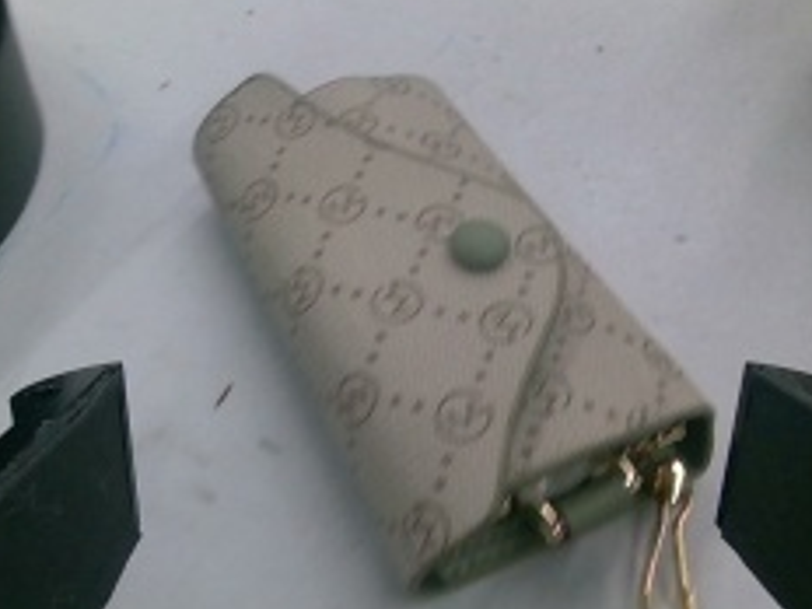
Before I do anything, I need to know how wide the grey monogrammed key pouch is.
[a] 3.3 in [b] 1.2 in [c] 2.0 in
Answer:
[c] 2.0 in
